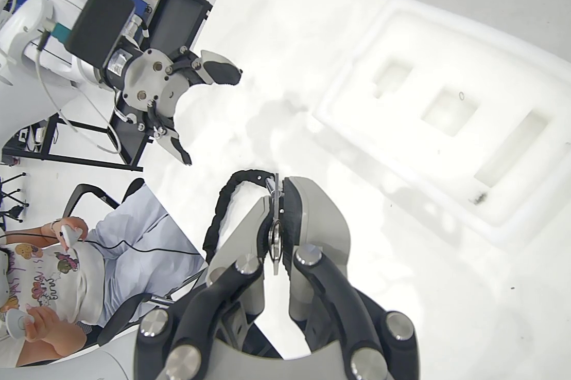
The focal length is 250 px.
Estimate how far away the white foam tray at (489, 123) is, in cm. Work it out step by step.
Real size ≈ 20.9 cm
Edges: (418, 188), (521, 41)
Apparent size = √((521 − 418)² + (188 − 41)²) = 179 px
Distance = focal length × real size ÷ apparent size = 250 × 20.9 ÷ 179 = 29.2 cm
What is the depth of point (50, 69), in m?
0.293
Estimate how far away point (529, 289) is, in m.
0.277
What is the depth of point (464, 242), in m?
0.317
